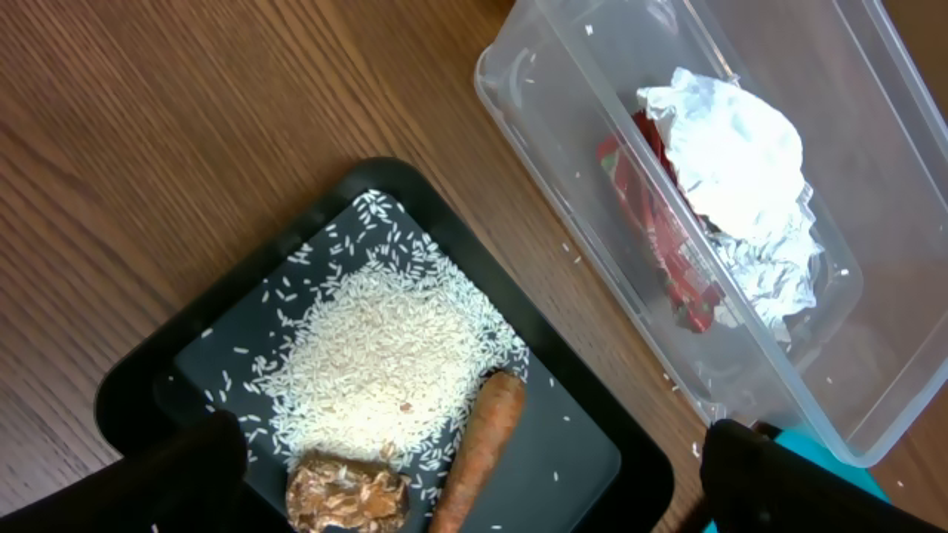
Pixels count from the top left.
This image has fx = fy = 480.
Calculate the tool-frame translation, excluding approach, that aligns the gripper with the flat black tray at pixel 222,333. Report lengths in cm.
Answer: 13.4 centimetres to the left, 7.1 centimetres down
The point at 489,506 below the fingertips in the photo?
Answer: yes
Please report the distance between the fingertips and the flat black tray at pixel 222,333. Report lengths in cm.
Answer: 20.8 centimetres
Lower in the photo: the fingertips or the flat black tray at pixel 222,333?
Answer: the fingertips
